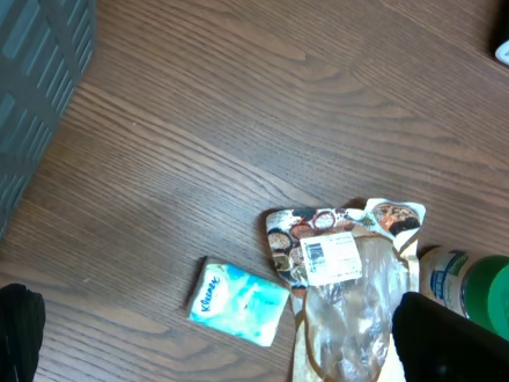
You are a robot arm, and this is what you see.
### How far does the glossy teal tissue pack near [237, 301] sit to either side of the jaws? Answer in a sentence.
The lateral shift required before the jaws line up with the glossy teal tissue pack near [237, 301] is 20 millimeters right.

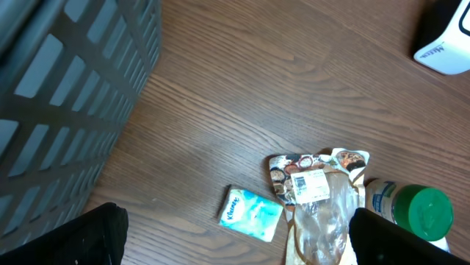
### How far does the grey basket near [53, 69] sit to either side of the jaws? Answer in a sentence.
The lateral shift required before the jaws line up with the grey basket near [53, 69] is 82 millimeters left.

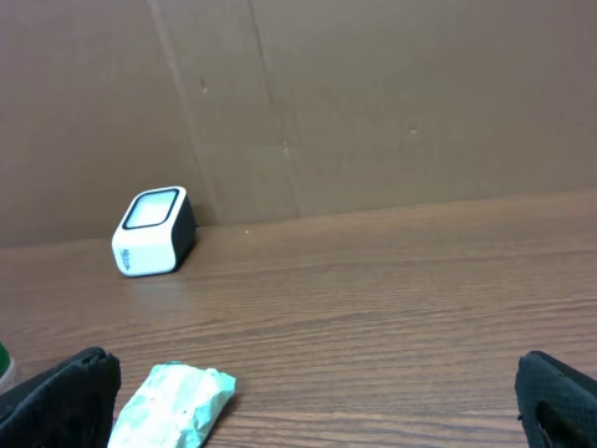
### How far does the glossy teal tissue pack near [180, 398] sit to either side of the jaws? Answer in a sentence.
The lateral shift required before the jaws line up with the glossy teal tissue pack near [180, 398] is 110 millimeters left.

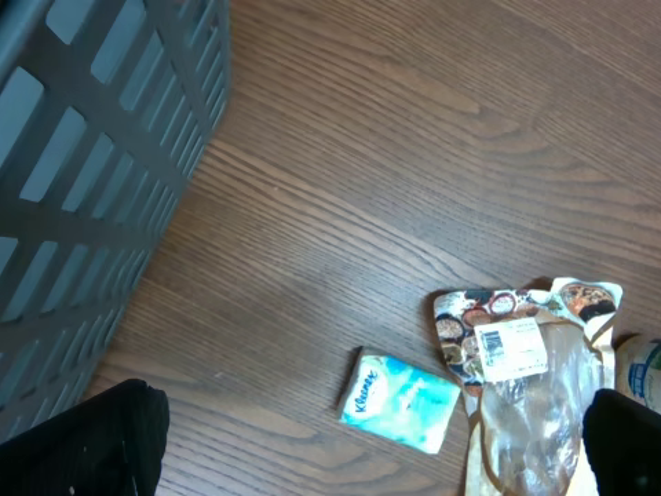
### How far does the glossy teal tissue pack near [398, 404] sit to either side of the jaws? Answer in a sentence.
The lateral shift required before the jaws line up with the glossy teal tissue pack near [398, 404] is 20 millimeters right.

